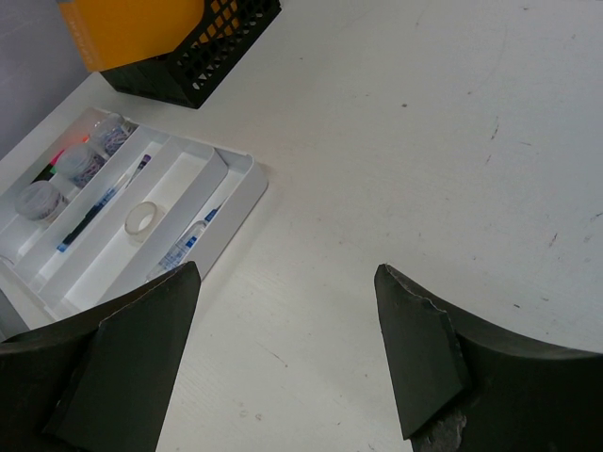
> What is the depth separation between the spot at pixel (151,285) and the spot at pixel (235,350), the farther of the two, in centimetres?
24.3 cm
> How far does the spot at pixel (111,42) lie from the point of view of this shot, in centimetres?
49.4 cm
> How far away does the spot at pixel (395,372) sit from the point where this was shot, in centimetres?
12.1 cm
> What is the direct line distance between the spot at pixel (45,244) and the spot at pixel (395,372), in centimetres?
54.5 cm
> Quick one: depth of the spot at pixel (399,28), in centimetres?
52.8 cm
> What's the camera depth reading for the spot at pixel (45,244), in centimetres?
50.5 cm
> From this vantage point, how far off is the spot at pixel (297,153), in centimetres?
46.8 cm
